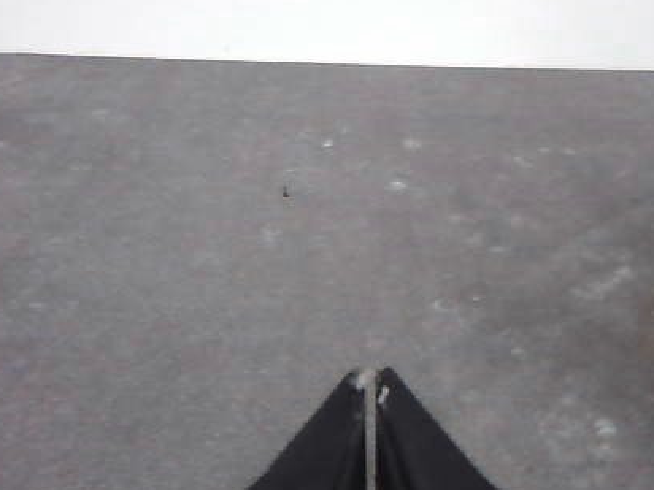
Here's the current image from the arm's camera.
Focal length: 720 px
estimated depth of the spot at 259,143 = 0.543 meters
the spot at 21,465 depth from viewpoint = 0.282 meters
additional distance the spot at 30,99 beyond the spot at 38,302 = 0.239 meters
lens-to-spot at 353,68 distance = 0.701 meters
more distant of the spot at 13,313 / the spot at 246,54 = the spot at 246,54
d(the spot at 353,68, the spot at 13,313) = 0.434 meters
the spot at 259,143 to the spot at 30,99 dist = 0.209 meters
